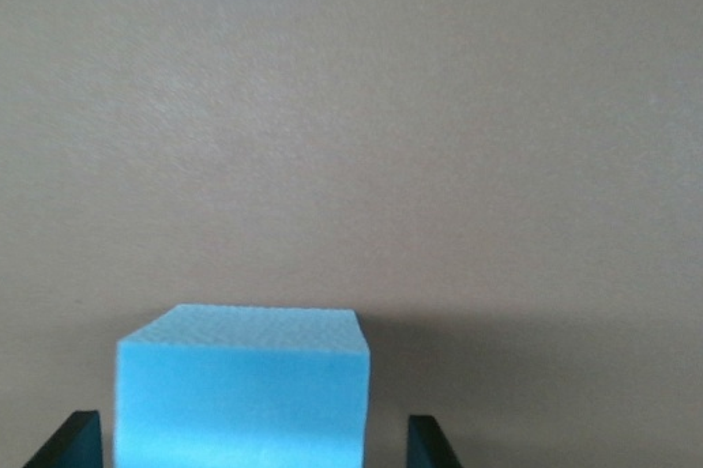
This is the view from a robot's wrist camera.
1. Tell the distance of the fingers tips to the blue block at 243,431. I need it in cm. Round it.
4cm.
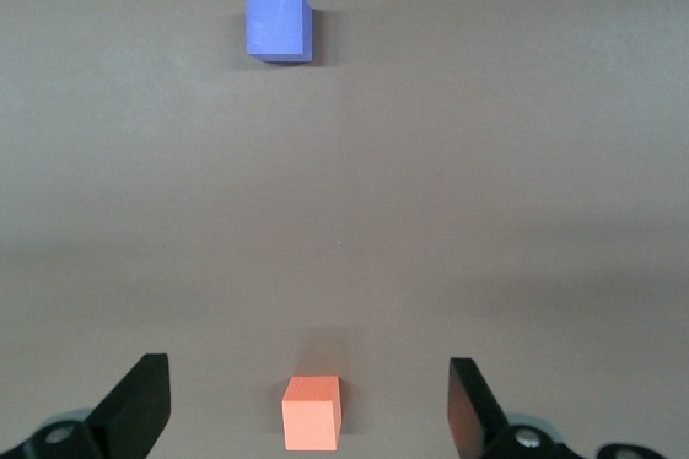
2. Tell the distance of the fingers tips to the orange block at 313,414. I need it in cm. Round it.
43cm.
